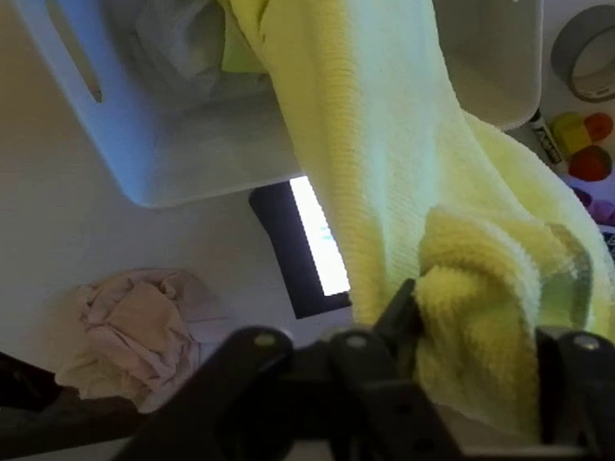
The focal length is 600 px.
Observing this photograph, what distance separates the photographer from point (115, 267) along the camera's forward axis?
2.720 feet

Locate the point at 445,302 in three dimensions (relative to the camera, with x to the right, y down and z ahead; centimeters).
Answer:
(3.4, 1.8, 14.7)

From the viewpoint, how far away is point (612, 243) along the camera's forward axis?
0.856 m

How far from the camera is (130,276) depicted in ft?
2.703

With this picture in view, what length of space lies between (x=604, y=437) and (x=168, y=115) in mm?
616

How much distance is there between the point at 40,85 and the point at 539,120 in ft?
1.831

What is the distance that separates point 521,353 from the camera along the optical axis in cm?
12.1

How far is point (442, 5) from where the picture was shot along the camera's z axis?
1.979ft

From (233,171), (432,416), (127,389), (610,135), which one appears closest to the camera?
(432,416)

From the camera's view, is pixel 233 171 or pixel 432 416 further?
pixel 233 171

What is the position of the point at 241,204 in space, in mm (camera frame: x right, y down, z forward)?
(-83, -33, 764)

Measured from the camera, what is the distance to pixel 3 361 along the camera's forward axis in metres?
1.017

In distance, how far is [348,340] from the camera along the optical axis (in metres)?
0.123

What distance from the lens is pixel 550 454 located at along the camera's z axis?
0.301ft

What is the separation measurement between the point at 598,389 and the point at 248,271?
757mm

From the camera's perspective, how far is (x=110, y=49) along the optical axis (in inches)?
23.03

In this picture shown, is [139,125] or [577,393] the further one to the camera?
[139,125]

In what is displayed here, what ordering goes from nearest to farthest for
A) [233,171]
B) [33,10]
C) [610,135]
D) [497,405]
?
[497,405], [33,10], [233,171], [610,135]

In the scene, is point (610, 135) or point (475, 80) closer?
point (475, 80)

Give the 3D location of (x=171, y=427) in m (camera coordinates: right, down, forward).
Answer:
(-0.022, 0.032, 0.098)

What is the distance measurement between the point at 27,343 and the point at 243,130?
0.572 meters

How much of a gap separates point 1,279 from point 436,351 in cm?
85.3
